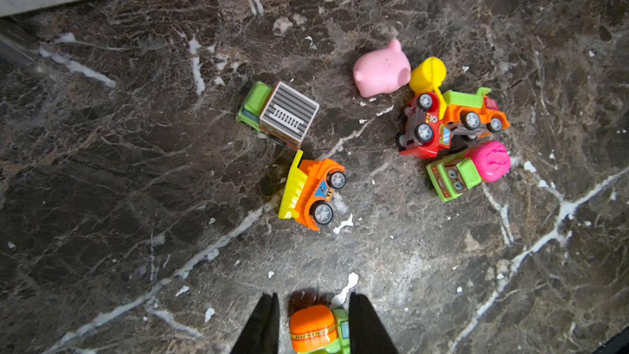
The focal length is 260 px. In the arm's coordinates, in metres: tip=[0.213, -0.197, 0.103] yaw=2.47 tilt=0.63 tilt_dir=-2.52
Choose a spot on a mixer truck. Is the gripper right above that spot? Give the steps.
Mixer truck: at (317, 334)
Where the gripper would land: (289, 253)
Gap right in the image: about 0.015 m
Gap up in the image: about -0.042 m
Image right, in the arm's axes = (cos(yaw), sin(yaw)) = (cos(2.47), sin(2.47)) = (-0.783, 0.622)
Image up, in the arm's axes = (-sin(yaw), cos(yaw)) = (-0.622, -0.783)
Move = gap right * image right + gap up * image up = 0.015 * (-0.783, 0.622) + (-0.042) * (-0.622, -0.783) = (0.014, 0.042) m
Goal = tip + move = (0.213, -0.197) + (0.014, 0.042) = (0.227, -0.155) m
Distance to move = sqrt(0.014^2 + 0.042^2) = 0.044 m
Lined up (within 0.02 m)? 0.044 >= 0.02, so no
